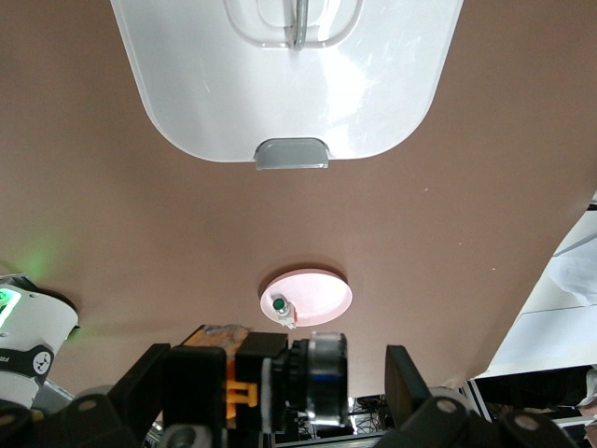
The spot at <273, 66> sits 10.3 in from the camera.
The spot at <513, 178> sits 22.2 in from the camera.
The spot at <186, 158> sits 19.3 in from the camera.
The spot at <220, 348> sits 5.3 in from the camera.
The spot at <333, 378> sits 5.2 in from the camera.
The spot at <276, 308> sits 28.2 in from the camera.
